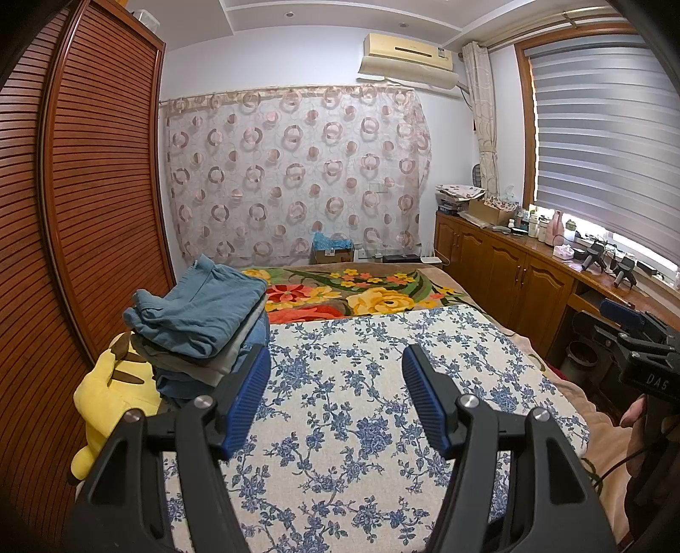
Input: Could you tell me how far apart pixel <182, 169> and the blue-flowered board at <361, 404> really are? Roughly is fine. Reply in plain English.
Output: Around 7ft.
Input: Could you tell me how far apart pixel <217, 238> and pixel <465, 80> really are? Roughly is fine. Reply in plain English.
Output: Around 9ft.
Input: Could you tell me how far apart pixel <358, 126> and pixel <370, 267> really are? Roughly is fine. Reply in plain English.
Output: Around 4ft.
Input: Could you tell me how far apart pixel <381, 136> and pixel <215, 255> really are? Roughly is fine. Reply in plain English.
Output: Around 6ft.
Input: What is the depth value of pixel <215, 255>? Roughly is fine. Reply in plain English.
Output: It's about 7ft away.
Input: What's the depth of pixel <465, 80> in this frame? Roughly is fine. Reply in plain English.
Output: Its depth is about 6ft.
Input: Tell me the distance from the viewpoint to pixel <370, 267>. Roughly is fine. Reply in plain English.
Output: Around 5ft.
